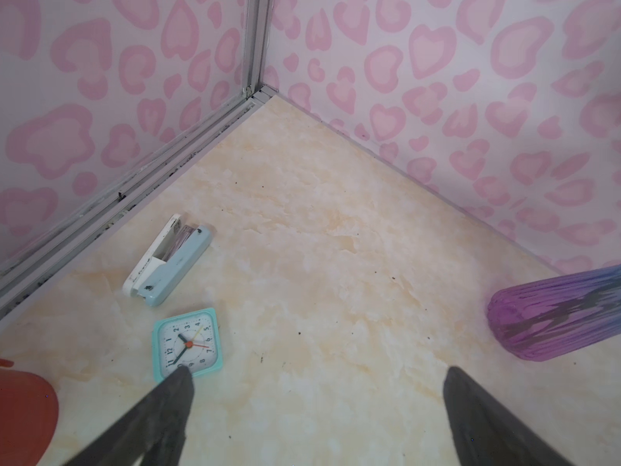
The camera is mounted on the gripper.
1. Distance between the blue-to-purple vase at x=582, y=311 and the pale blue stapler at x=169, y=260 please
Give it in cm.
51.1 centimetres
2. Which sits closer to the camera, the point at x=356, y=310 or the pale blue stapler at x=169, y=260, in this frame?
the pale blue stapler at x=169, y=260
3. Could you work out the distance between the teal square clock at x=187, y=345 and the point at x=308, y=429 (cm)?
15.6 centimetres
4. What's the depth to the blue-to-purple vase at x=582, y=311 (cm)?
32.4 centimetres
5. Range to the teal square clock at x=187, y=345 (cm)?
26.8 centimetres
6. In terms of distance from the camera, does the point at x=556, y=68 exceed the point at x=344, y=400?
yes
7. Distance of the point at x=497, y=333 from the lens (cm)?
40.4 centimetres
